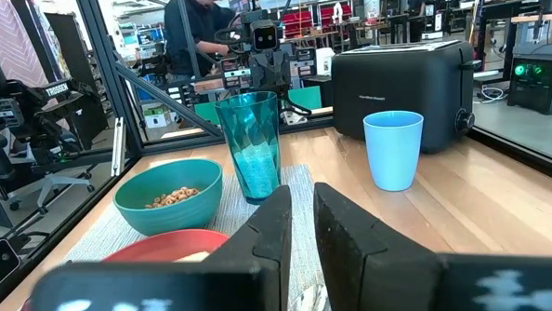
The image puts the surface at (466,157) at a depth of 1.7 feet.
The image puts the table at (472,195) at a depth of 1.4 feet.
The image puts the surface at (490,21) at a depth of 11.6 feet.
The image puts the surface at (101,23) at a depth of 2.2 feet.
